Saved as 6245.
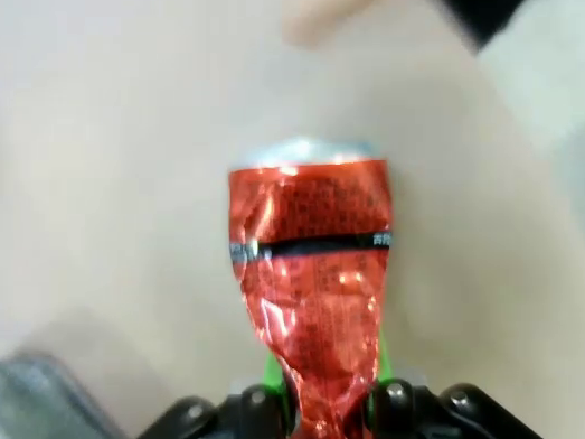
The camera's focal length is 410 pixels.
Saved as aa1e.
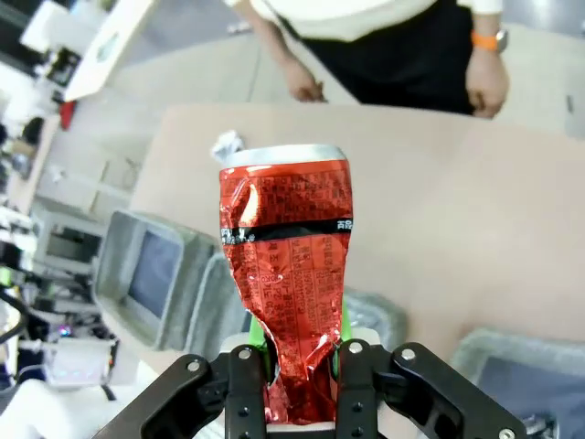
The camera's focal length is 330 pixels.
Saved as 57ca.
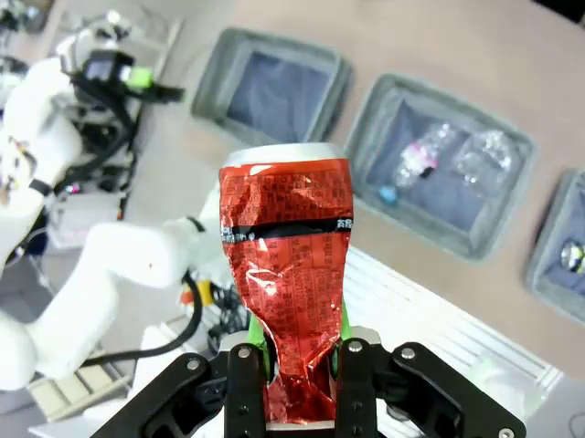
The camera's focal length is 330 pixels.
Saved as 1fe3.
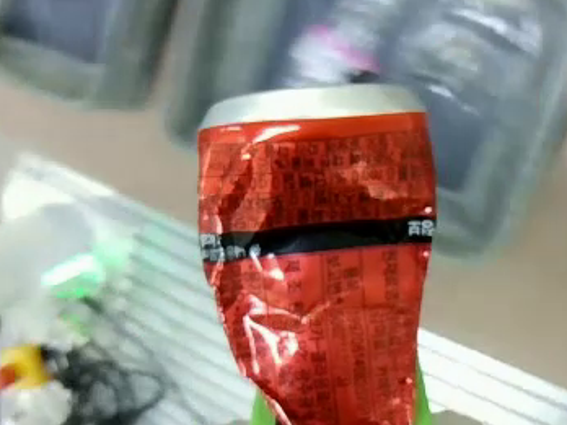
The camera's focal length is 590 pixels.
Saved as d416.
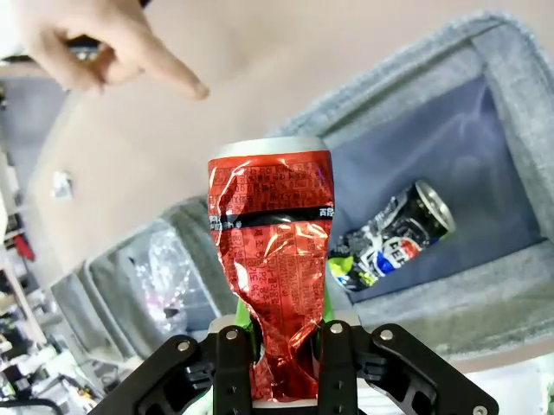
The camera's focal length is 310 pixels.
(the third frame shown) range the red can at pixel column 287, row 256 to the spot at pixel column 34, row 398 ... 295.1 cm.
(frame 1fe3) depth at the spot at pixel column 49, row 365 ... 85.5 cm.
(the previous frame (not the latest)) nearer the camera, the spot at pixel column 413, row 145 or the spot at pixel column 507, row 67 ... The spot at pixel column 413, row 145.
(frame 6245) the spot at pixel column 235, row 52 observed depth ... 18.1 cm.
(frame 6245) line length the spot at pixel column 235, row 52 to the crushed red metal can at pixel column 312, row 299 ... 12.5 cm.
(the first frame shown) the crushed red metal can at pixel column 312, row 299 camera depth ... 11.5 cm.
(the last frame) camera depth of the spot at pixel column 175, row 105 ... 38.0 cm.
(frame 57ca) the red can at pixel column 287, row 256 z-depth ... 10.8 cm.
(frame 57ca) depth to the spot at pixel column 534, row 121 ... 44.6 cm.
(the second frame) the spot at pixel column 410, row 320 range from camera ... 40.3 cm.
